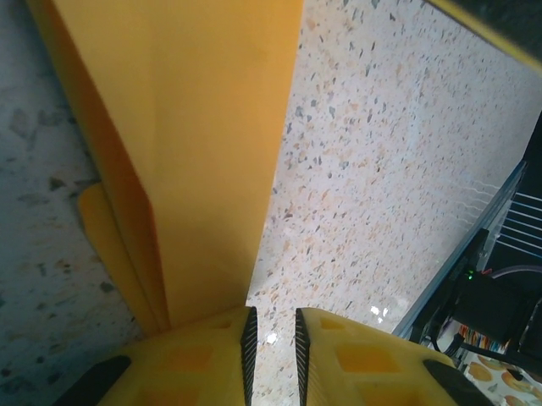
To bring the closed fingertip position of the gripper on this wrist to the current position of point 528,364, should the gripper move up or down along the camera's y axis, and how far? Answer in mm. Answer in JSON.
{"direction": "down", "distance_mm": 117}

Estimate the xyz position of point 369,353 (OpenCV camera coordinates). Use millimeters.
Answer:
(21, 31, 68)

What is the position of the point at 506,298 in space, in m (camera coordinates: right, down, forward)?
(0.246, 0.100, 0.341)

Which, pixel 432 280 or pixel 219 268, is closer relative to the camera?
pixel 219 268

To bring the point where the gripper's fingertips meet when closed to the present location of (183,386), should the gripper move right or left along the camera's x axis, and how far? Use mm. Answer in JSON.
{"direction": "left", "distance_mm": 16}

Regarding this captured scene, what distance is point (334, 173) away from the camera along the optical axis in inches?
4.28

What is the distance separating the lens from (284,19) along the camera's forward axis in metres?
0.065

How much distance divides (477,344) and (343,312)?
29.8 centimetres

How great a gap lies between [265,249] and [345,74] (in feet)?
0.182

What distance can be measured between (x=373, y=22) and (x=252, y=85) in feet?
0.176

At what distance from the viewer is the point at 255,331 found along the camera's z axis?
0.089 m

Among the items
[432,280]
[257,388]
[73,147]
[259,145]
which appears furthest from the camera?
[432,280]

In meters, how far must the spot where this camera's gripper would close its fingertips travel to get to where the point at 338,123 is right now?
0.062

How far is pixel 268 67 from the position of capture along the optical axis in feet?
0.215

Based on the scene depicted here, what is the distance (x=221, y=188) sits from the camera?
68 millimetres

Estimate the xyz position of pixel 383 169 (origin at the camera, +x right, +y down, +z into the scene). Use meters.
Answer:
(0.046, -0.014, 0.136)

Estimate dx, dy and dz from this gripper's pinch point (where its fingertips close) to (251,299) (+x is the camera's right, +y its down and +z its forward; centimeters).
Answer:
(-0.7, -0.5, 0.6)

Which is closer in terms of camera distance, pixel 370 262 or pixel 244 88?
pixel 244 88

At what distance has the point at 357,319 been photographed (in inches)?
7.23

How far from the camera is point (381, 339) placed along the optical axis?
69 mm

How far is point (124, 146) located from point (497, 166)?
40.4 cm

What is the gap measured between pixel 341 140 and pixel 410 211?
98 millimetres

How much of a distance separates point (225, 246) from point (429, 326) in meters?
0.329

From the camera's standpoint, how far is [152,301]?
68mm

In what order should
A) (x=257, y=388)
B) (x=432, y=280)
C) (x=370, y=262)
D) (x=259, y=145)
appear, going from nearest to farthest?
(x=259, y=145) → (x=257, y=388) → (x=370, y=262) → (x=432, y=280)

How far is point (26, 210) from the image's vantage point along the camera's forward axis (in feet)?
0.159
